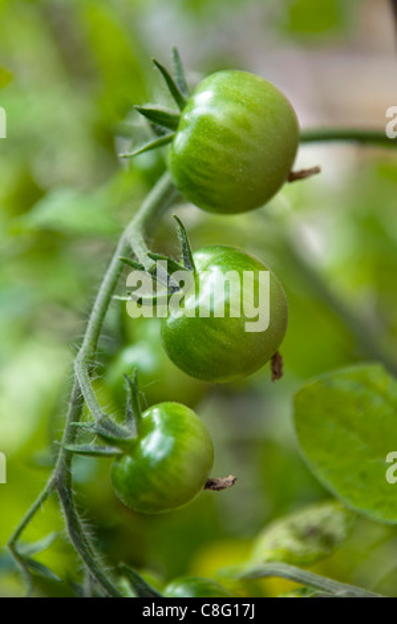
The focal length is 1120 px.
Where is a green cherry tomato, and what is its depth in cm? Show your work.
Position in the image: (234, 142)
Edge pixels: (210, 210), (258, 76)
Size in pixels = sqrt((258 - 210)**2 + (210 - 76)**2) = 142 px
Real size ~ 3.0 cm
Distance = focal length * real size / size in pixels = 1120 * 3.0 / 142 = 23.7 cm
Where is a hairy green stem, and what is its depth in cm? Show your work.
Position in the image: (88, 393)
Edge pixels: (28, 580), (167, 174)
Size in pixels = sqrt((167 - 28)**2 + (580 - 174)**2) = 429 px
Real size ~ 8.7 cm
Distance = focal length * real size / size in pixels = 1120 * 8.7 / 429 = 22.7 cm
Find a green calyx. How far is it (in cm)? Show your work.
Position in the image: (161, 113)
Edge pixels: (149, 150), (178, 52)
Size in pixels = sqrt((178 - 149)**2 + (150 - 52)**2) = 102 px
Real size ~ 2.2 cm
Distance = focal length * real size / size in pixels = 1120 * 2.2 / 102 = 24.2 cm
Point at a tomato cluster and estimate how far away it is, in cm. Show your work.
Position in the image: (217, 291)
Edge pixels: (169, 594), (244, 72)
Size in pixels = sqrt((244 - 169)**2 + (594 - 72)**2) = 527 px
Real size ~ 10.4 cm
Distance = focal length * real size / size in pixels = 1120 * 10.4 / 527 = 22.1 cm
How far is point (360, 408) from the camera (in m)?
0.26
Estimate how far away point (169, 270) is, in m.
0.22
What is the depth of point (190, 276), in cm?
22.2
